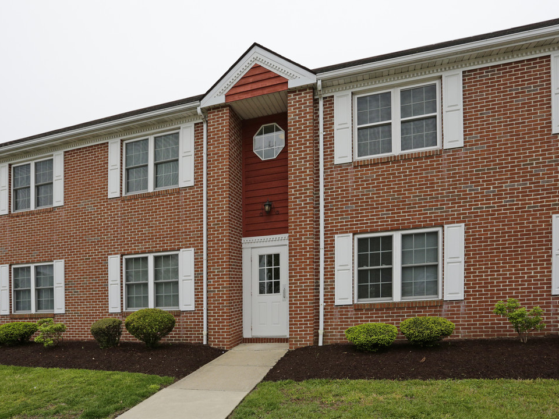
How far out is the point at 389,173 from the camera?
8.04 metres

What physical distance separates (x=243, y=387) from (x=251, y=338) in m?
3.33

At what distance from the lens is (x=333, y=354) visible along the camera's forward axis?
23.7ft

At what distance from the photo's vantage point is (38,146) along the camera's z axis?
11.6 meters

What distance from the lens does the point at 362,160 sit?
8277mm

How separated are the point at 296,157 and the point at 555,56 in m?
5.26

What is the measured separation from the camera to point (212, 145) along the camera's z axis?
31.4 feet

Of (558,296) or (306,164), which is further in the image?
(306,164)

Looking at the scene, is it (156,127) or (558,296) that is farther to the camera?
(156,127)

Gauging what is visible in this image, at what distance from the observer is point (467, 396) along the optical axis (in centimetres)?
484

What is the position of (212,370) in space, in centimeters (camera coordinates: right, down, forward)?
(-125, 303, 740)

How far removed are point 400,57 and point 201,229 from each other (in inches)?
232

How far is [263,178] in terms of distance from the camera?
388 inches

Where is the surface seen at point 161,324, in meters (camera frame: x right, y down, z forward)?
(-2.56, 2.50, 8.59)

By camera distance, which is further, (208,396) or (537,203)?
(537,203)

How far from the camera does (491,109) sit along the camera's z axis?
746cm

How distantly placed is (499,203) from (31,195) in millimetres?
12467

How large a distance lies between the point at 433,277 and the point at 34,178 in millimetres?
11488

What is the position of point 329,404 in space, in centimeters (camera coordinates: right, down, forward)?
(66, 258, 515)

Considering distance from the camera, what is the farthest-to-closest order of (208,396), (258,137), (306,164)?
(258,137), (306,164), (208,396)

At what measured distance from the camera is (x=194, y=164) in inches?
387

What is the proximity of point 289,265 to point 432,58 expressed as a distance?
16.8ft

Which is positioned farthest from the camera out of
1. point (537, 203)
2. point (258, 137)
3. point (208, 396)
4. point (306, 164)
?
point (258, 137)
